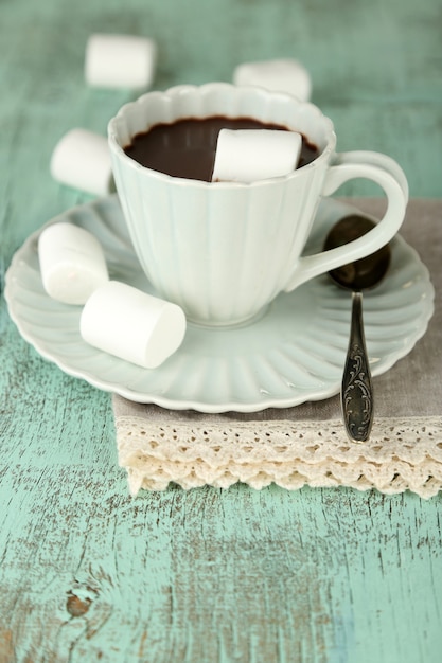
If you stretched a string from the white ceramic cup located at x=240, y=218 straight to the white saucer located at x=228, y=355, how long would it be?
~5.2 centimeters.
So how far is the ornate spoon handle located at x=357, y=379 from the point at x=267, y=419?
~3.3 centimeters.
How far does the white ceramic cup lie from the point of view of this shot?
~44.0 centimeters.
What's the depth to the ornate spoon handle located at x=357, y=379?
~44.1 centimeters.
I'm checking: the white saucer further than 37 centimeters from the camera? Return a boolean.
True
